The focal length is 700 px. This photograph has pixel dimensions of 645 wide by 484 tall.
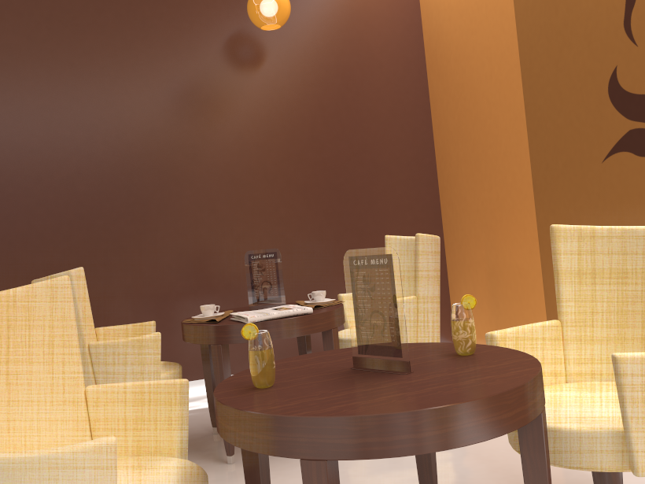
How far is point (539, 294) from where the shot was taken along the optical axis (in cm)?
412

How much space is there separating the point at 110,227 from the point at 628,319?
11.8 ft

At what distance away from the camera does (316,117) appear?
17.5ft

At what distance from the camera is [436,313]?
157 inches

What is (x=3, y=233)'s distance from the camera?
4.65m

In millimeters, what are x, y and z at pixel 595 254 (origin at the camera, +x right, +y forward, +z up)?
(966, 2480, -44)

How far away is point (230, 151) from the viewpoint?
17.0 ft

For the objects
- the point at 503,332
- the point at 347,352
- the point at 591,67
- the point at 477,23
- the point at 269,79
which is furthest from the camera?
the point at 269,79

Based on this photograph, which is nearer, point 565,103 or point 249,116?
point 565,103

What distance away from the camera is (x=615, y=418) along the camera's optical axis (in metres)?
2.00

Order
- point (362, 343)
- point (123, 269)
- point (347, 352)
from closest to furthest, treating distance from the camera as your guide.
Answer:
point (362, 343)
point (347, 352)
point (123, 269)

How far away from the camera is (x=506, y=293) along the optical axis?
455 cm

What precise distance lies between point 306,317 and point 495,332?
123 centimetres

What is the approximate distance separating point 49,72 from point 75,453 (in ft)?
13.0

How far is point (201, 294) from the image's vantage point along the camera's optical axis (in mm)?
5109

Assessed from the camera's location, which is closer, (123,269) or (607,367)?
(607,367)

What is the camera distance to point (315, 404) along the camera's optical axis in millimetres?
1604

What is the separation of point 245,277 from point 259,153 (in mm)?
939

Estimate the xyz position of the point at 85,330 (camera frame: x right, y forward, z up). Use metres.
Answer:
(-1.09, 3.20, -0.41)

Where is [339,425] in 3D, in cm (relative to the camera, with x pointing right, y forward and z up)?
(4, 149, -39)

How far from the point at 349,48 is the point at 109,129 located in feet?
6.32

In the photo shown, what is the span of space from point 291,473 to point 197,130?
2798 millimetres

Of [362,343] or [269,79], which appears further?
[269,79]
